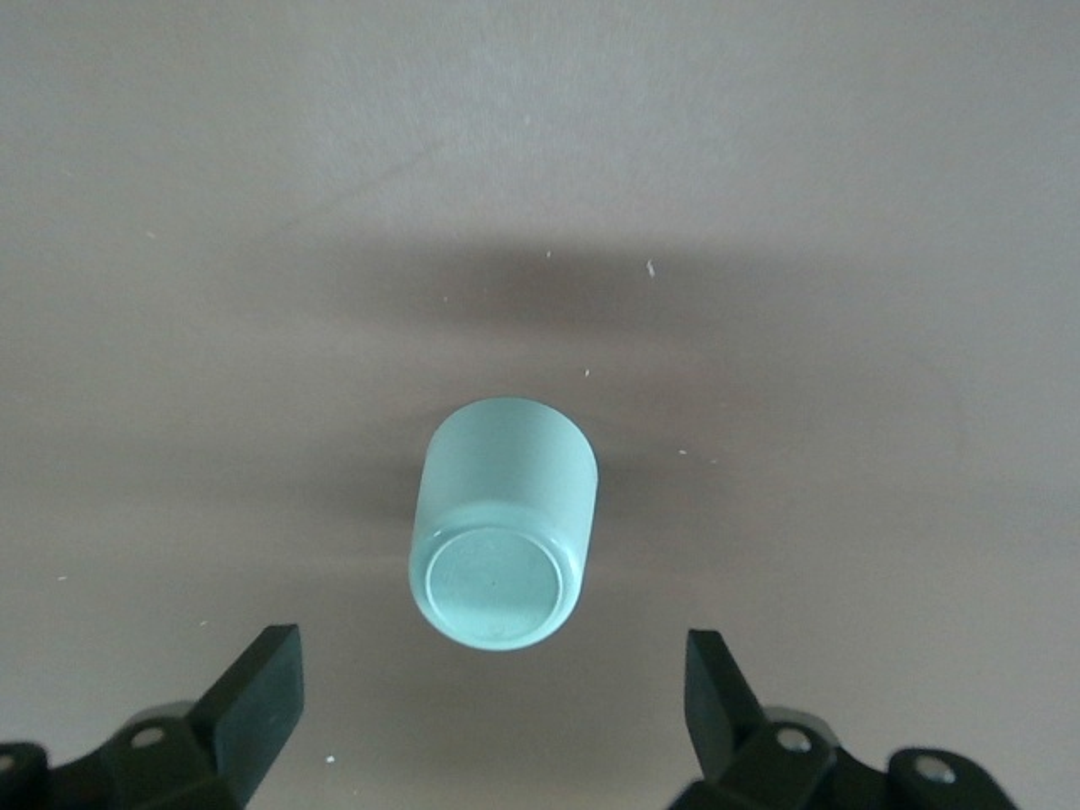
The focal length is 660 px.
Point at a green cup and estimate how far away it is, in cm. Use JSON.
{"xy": [503, 525], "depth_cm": 20.3}
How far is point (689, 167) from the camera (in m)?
0.241
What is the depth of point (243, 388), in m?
0.274
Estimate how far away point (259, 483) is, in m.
0.289
